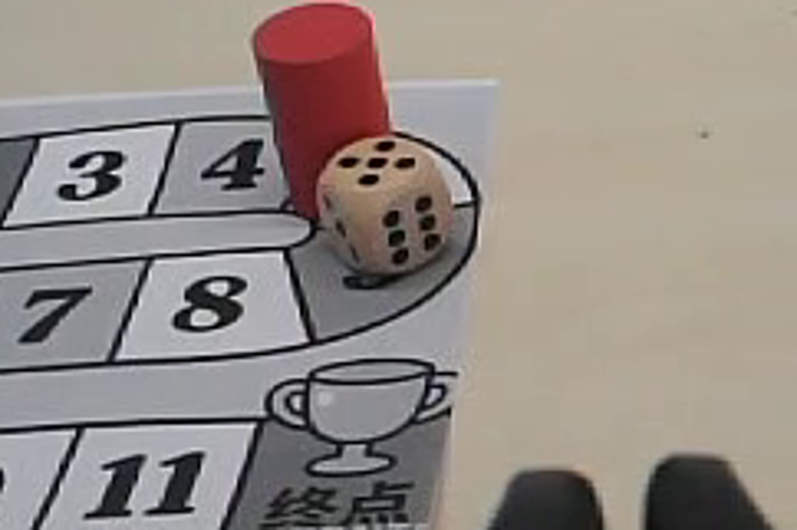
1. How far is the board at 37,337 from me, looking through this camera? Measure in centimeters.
44.3 cm
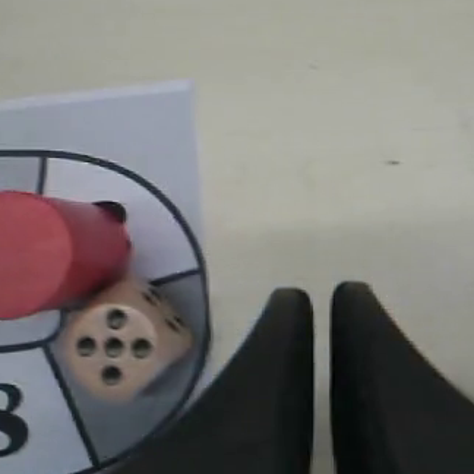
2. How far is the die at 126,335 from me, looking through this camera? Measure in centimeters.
21.3 cm
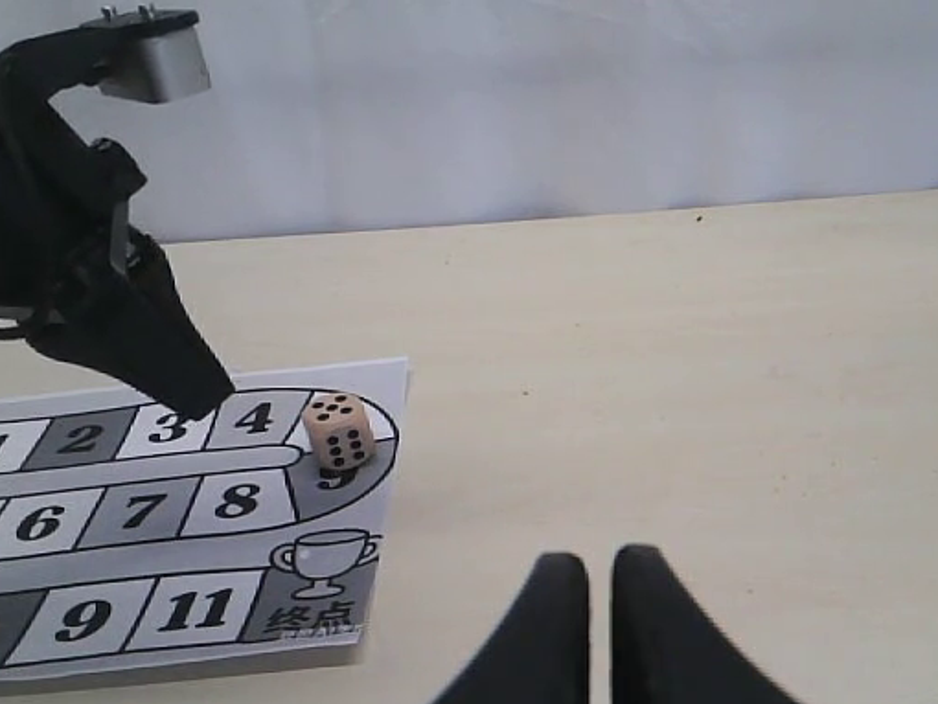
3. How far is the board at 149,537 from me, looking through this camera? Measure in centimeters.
41.5 cm
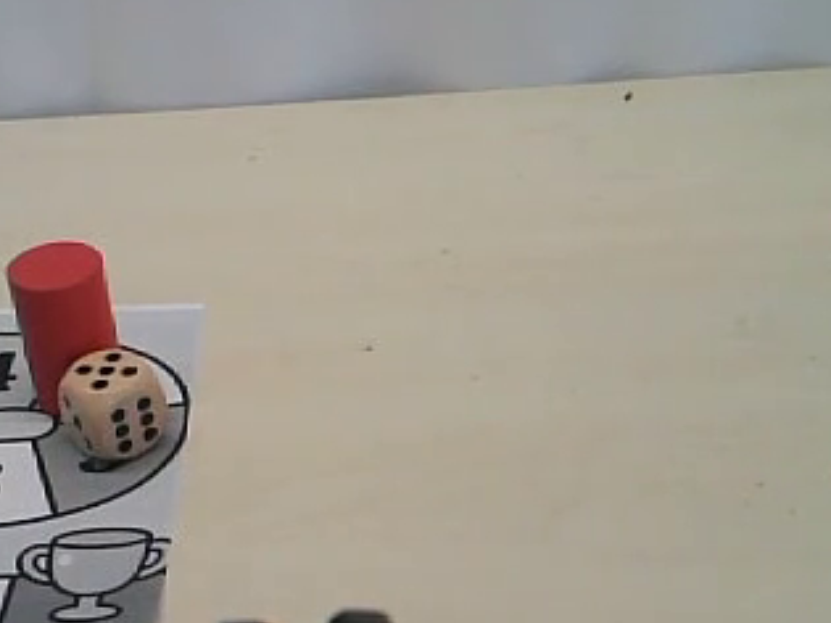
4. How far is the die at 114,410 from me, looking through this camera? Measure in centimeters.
43.6 cm
